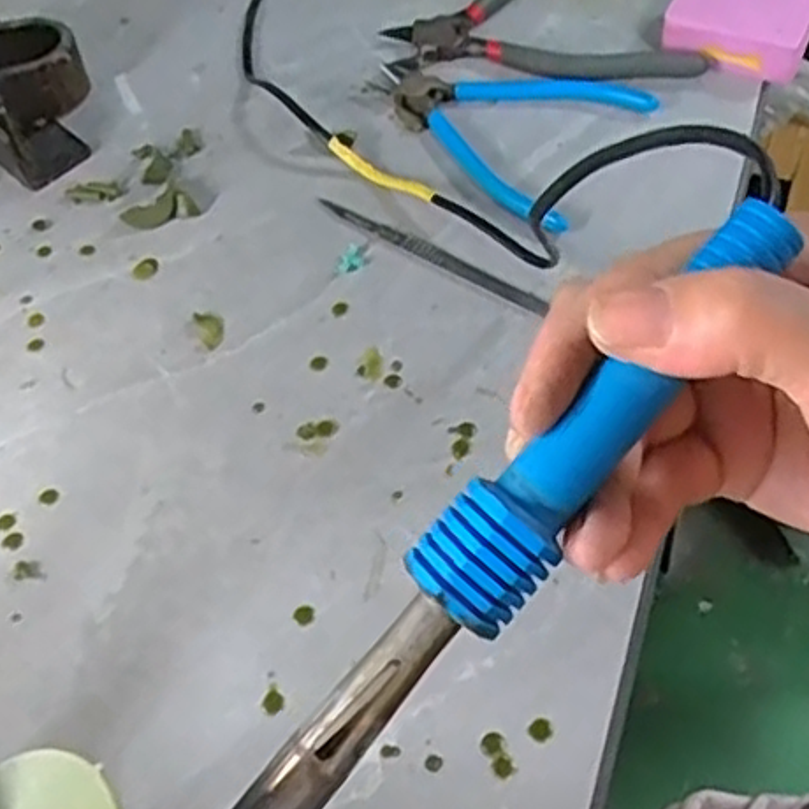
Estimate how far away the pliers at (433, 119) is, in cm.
52.0
